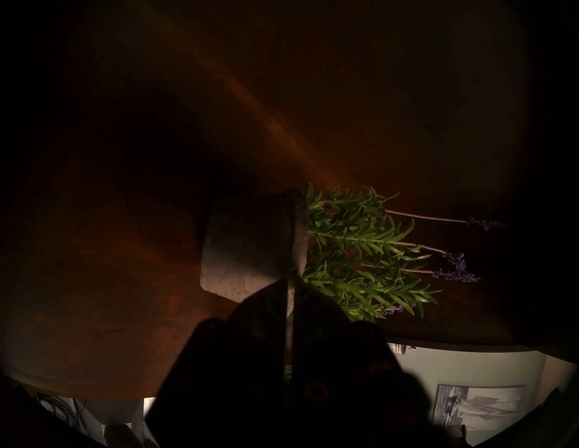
the pot seen at (248, 247) depth value: 13.7 cm
the spot at (205, 243) depth value: 16.5 cm
the spot at (174, 187) depth value: 16.3 cm
the spot at (470, 76) depth value: 16.2 cm
the spot at (314, 172) depth value: 35.2 cm
